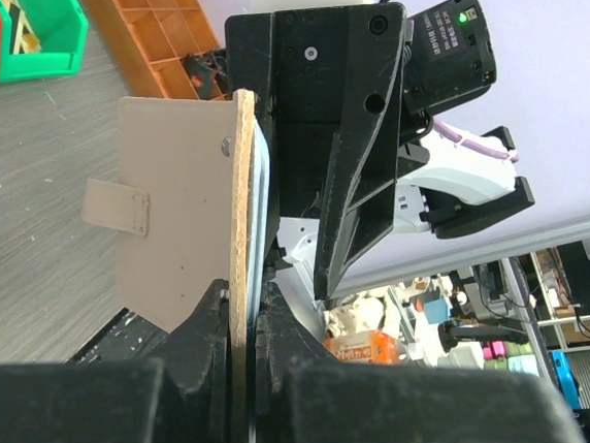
Please determine whether the point at (342, 55) is closer to the camera than the point at (559, 107).
=> Yes
Say how far the point at (559, 107) is from the point at (194, 76). (in cm)
=> 59.5
Now find how far the point at (0, 7) is from the point at (14, 88). (in cm)
=> 9.9
How far is it from the point at (578, 197) over to the point at (304, 11)? (in cm)
=> 77.7
So how far away from us is the point at (194, 76) in this picture? (in cm)
=> 73.8
